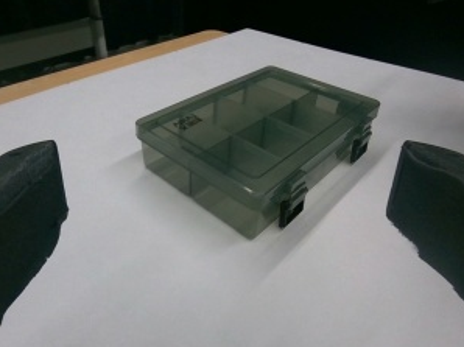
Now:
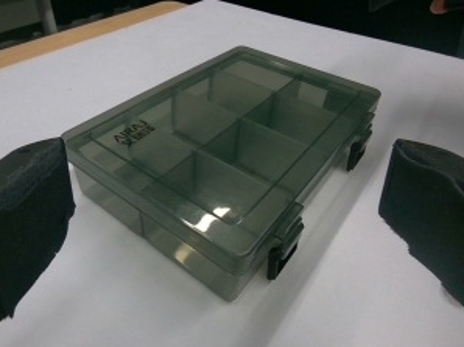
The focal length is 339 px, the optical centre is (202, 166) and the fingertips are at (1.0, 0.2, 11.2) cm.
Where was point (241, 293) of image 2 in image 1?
[259, 234]
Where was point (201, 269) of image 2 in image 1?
[233, 216]
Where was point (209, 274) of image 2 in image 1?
[239, 221]
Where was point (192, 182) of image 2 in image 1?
[227, 155]
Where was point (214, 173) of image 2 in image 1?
[243, 150]
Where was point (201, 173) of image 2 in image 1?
[234, 149]
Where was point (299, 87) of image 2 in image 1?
[316, 98]
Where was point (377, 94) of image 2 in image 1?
[377, 103]
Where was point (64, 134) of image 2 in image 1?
[138, 121]
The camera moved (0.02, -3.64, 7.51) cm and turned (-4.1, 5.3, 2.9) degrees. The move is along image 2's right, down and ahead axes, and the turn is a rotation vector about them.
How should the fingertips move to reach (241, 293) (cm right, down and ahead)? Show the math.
Match in image 1: (259, 234)
Lens distortion: small
With the camera's turn undone = (259, 234) rotated by (4.1, -5.3, -2.9) degrees = (229, 206)
Shift in y = 206 − 293 = -87 px
Pixels from centre = 206 − 166 = 40 px
Depth = (focal length × move down − pixels from centre × move ahead) ÷ shift = (339 × (-3.64) − 40 × 7.51) ÷ (-87) = (-1233.96 − 300.4) ÷ (-87) = -1534.36 ÷ (-87) = 17.6 cm
Right of the camera = (x − centre x) × depth ÷ focal length = (241 − 202) × 17.6 ÷ 339 = 2.0 cm
Down from the camera = (y − centre y) × depth ÷ focal length = (293 − 166) × 17.6 ÷ 339 = 6.6 cm
Offset = (right, down, depth) − fingertips = (2.0, 6.6, 17.6) − (1.0, 0.2, 11.2) = (1.0, 6.4, 6.4) cm
Is that point where the fingertips would close? no
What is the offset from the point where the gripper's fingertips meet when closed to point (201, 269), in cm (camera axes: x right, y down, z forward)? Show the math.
Match in image 1: (233, 216)
Lens distortion: small
With the camera's turn undone = (233, 216) rotated by (4.1, -5.3, -2.9) degrees = (203, 190)
Shift in y = 190 − 269 = -79 px
Pixels from centre = 190 − 166 = 24 px
Depth = (focal length × move down − pixels from centre × move ahead) ÷ shift = (339 × (-3.64) − 24 × 7.51) ÷ (-79) = (-1233.96 − 180.24) ÷ (-79) = -1414.2 ÷ (-79) = 17.9 cm
Right of the camera = (x − centre x) × depth ÷ focal length = (201 − 202) × 17.9 ÷ 339 = -0.1 cm
Down from the camera = (y − centre y) × depth ÷ focal length = (269 − 166) × 17.9 ÷ 339 = 5.4 cm
Offset = (right, down, depth) − fingertips = (-0.1, 5.4, 17.9) − (1.0, 0.2, 11.2) = (-1.1, 5.2, 6.7) cm
Is that point where the fingertips would close? no
